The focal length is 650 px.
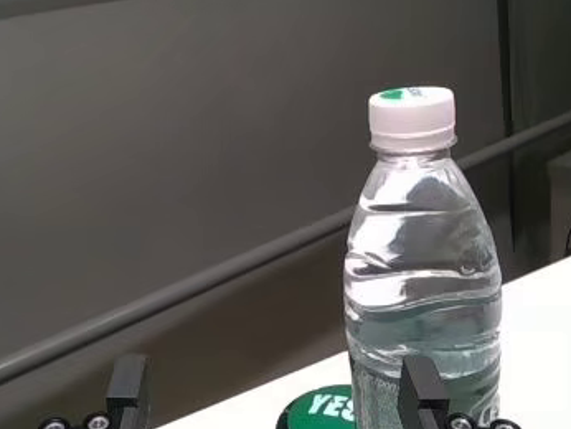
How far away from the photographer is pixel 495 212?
1356mm

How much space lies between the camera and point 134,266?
34.52 inches

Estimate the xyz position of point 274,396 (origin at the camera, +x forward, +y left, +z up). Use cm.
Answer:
(45.7, 0.8, -12.8)

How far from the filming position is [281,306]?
3.493ft

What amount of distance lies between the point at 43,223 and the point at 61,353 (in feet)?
0.700

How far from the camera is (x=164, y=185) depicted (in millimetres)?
882

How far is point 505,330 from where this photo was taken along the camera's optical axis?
505 mm

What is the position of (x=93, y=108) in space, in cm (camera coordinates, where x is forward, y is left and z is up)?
(79.7, 24.3, 13.4)

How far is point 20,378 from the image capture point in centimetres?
81.6

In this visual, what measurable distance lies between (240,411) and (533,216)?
1159mm

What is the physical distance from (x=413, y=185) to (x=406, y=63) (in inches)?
37.11

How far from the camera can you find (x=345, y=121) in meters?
1.073

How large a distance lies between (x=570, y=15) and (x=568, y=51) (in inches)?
3.08

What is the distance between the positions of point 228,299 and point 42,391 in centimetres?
30.0

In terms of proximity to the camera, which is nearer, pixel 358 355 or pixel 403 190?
pixel 403 190

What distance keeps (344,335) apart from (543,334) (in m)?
0.689

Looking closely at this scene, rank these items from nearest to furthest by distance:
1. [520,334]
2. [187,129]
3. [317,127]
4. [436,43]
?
[520,334] < [187,129] < [317,127] < [436,43]

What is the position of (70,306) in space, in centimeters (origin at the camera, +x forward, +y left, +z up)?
(82.9, 28.2, -12.0)

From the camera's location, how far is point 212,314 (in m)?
0.982

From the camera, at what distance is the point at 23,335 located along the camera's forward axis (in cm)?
79.7

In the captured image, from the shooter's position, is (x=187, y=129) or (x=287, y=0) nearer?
(x=187, y=129)

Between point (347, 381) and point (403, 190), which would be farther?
point (347, 381)

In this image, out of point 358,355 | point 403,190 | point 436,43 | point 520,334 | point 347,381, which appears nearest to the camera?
point 403,190
